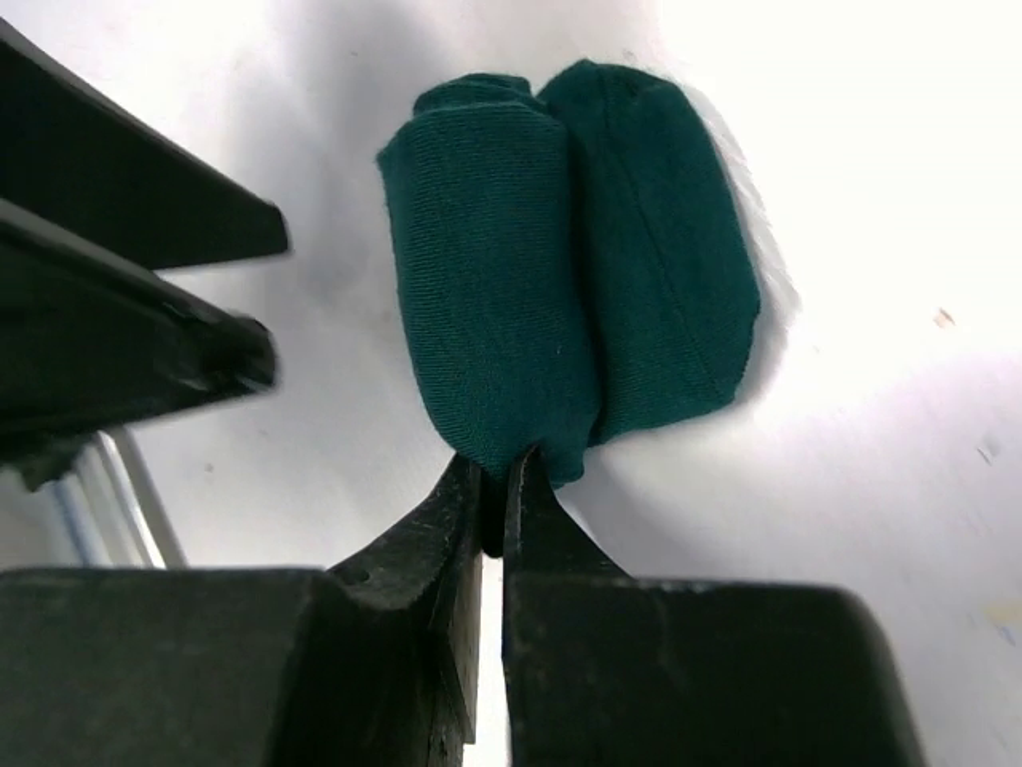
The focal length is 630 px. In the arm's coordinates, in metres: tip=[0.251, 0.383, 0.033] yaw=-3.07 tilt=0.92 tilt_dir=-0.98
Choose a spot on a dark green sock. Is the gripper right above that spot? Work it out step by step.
Dark green sock: pixel (665, 270)
Where the gripper would land: (542, 444)
Gap right in the image ≈ 0.037 m
Gap up in the image ≈ 0.042 m
Image right, in the arm's axes = (cos(yaw), sin(yaw)) = (cos(-3.07), sin(-3.07)) = (-0.997, -0.072)
Image up, in the arm's axes = (-sin(yaw), cos(yaw)) = (0.072, -0.997)
Move = gap right * image right + gap up * image up = 0.037 * (-0.997, -0.072) + 0.042 * (0.072, -0.997) = (-0.034, -0.045) m
New position = tip + move = (0.251, 0.383) + (-0.034, -0.045) = (0.217, 0.338) m
Length of the move = sqrt((-0.034)^2 + (-0.045)^2) = 0.056 m
Lined up (within 0.02 m)? 0.056 >= 0.02, so no
